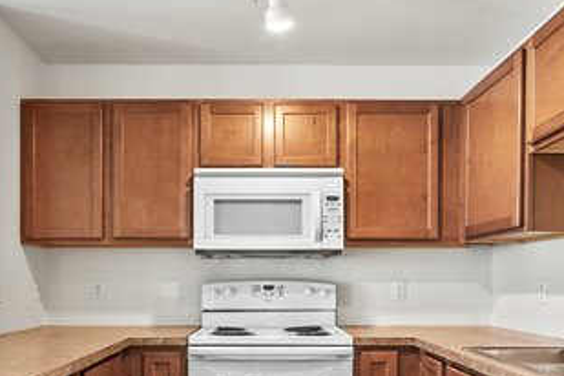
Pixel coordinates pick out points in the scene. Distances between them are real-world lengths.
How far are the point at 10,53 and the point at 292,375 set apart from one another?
2.04 m

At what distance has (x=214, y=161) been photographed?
2.95 m

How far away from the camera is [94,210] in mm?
2929

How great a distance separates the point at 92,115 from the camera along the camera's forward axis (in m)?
2.98

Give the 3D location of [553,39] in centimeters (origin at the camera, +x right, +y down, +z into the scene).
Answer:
(95, -51, 204)

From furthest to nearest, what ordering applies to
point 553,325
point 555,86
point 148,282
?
point 148,282
point 553,325
point 555,86

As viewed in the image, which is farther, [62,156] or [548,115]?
[62,156]

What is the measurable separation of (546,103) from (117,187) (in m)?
2.01

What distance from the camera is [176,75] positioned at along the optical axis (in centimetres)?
332

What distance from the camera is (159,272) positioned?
3.19 m

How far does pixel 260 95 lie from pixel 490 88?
1260 mm

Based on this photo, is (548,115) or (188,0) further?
(188,0)

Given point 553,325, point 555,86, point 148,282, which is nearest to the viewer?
point 555,86

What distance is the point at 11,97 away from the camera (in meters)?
2.85

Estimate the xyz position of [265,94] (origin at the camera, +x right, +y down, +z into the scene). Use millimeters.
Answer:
(-94, -526, 3305)

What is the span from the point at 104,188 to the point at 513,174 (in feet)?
6.42

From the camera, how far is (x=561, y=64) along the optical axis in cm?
198

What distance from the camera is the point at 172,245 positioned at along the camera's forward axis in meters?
2.95

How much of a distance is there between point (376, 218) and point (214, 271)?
0.96m

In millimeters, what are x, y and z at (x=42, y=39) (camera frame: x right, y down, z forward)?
(-1204, -739, 2943)

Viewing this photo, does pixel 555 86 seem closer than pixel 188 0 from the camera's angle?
Yes

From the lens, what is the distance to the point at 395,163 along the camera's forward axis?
2.98 metres

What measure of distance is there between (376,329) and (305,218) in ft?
2.38
